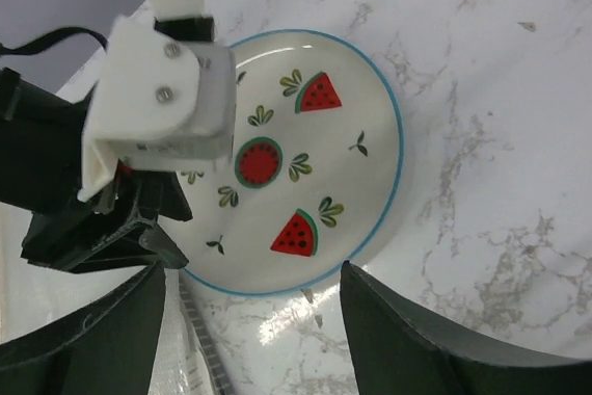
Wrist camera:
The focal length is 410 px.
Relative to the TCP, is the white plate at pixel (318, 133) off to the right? yes
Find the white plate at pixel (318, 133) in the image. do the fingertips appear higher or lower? lower
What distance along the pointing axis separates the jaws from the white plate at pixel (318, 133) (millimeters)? 166 millimeters
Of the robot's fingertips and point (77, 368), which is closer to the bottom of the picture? point (77, 368)
